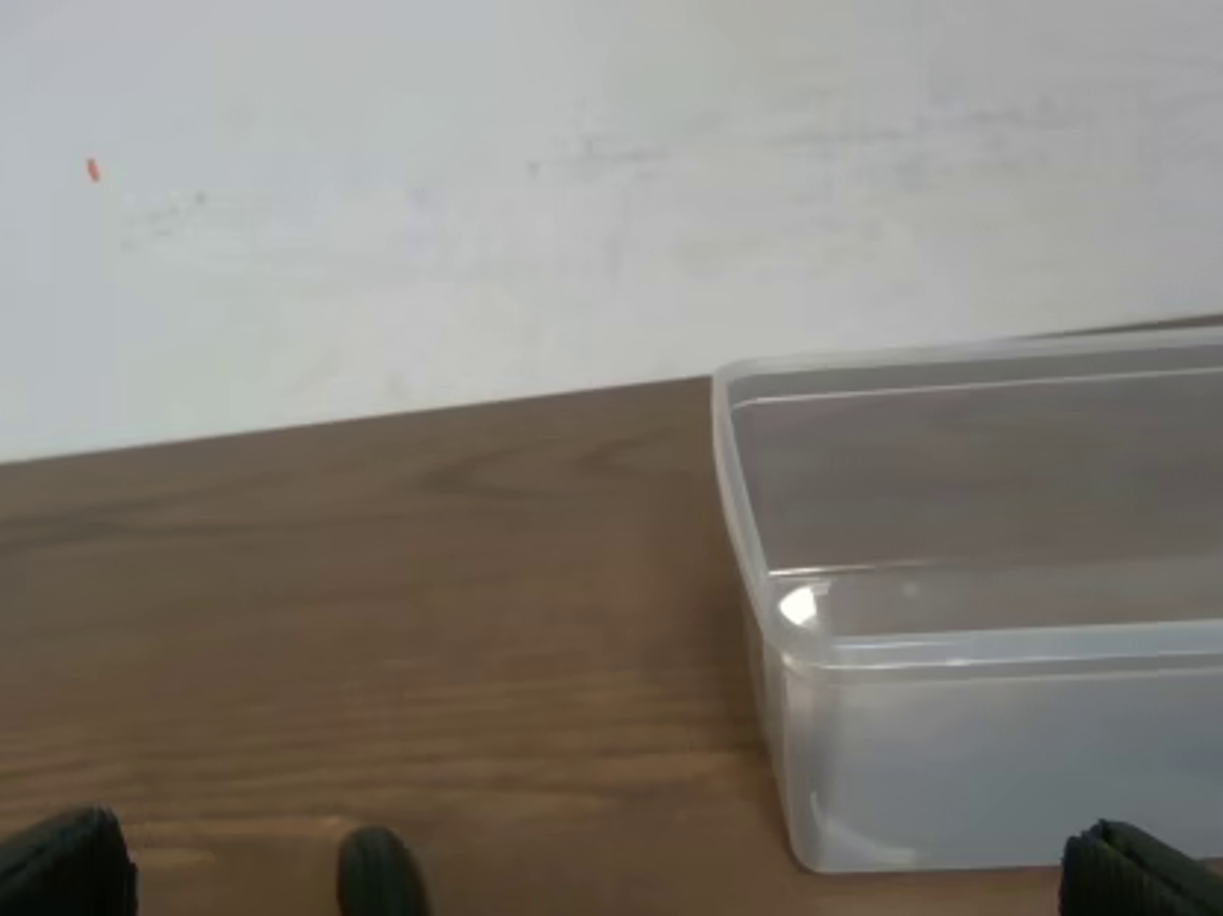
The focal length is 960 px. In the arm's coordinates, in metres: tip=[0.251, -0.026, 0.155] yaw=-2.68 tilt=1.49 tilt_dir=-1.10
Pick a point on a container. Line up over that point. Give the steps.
Container: pixel (1139, 558)
Where the gripper would land: below the picture
Offset right in the picture ≈ 0.220 m
Offset up in the picture ≈ 0.284 m
Picture right, in the arm's axes = (cos(yaw), sin(yaw)) = (cos(-2.68), sin(-2.68)) = (-0.895, -0.445)
Picture up, in the arm's axes = (-sin(yaw), cos(yaw)) = (0.445, -0.895)
Move = offset right × picture right + offset up × picture up = 0.220 × (-0.895, -0.445) + 0.284 × (0.445, -0.895) = (-0.071, -0.352) m
Target = tip + move = (0.251, -0.026) + (-0.071, -0.352) = (0.180, -0.378) m
Distance to move = √((-0.071)² + (-0.352)²) = 0.359 m
Lined up before moving (within 0.02 m)? 0.359 ≥ 0.02, so no
